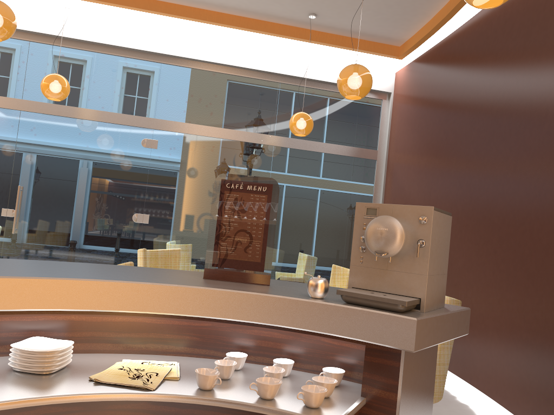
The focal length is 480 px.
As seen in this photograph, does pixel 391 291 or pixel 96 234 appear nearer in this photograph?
pixel 391 291

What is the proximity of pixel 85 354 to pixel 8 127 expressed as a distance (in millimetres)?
5366

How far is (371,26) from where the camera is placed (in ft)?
19.8

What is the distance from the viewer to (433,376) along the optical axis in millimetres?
1758

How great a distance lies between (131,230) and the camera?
6.29 meters

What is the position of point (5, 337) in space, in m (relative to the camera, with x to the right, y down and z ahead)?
(-0.87, 0.42, 1.54)

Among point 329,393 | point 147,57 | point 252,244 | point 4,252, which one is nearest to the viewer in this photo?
point 329,393

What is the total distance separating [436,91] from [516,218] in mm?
2347

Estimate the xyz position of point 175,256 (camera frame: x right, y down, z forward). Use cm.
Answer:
(-111, 54, 524)

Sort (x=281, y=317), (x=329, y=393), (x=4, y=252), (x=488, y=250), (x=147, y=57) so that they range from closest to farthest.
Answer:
(x=329, y=393), (x=281, y=317), (x=488, y=250), (x=4, y=252), (x=147, y=57)

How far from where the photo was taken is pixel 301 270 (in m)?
6.73

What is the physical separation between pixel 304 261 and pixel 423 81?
9.41 ft

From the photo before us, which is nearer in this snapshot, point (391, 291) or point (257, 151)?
point (391, 291)

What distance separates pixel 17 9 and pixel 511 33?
224 inches

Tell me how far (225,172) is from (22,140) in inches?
102

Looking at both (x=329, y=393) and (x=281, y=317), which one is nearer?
(x=329, y=393)

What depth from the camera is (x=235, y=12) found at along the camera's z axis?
237 inches

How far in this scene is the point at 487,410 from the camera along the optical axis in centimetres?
401

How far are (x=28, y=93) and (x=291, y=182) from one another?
3581 mm

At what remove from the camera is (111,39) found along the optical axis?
245 inches

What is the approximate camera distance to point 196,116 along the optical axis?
650 centimetres

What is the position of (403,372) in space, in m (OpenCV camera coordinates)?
(0.38, 0.50, 1.46)

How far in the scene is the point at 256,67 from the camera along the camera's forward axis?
6598mm
